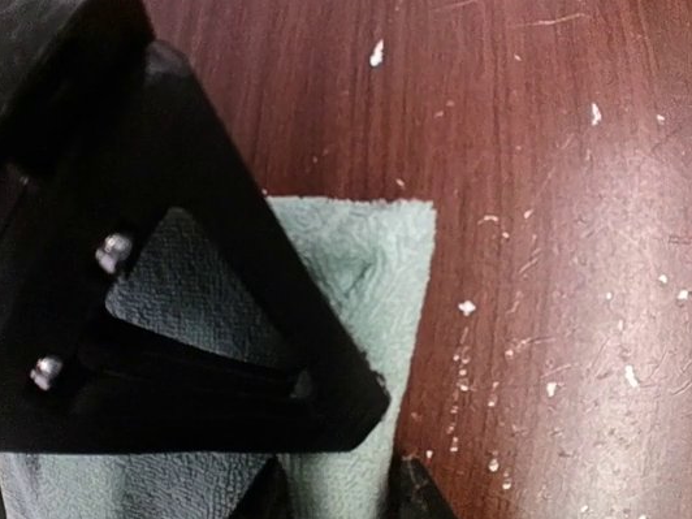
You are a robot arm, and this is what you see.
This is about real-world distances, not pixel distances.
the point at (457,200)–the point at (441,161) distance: 0.4 inches
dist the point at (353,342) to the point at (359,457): 1.4 inches
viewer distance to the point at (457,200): 4.2 inches
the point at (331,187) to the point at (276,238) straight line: 2.2 inches
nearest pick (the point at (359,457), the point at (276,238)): the point at (276,238)
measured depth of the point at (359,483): 3.7 inches
